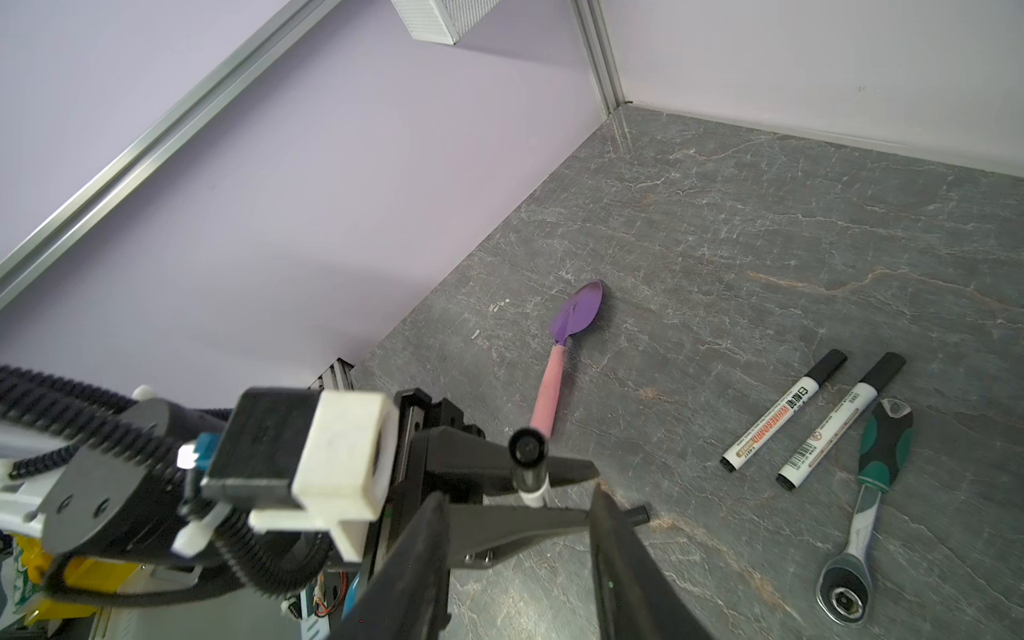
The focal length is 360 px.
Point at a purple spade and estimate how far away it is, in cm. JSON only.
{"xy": [577, 314], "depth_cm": 45.0}
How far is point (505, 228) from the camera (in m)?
0.66
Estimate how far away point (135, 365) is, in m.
0.53
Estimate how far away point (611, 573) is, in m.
0.08
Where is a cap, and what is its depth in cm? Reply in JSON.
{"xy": [830, 363], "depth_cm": 31.1}
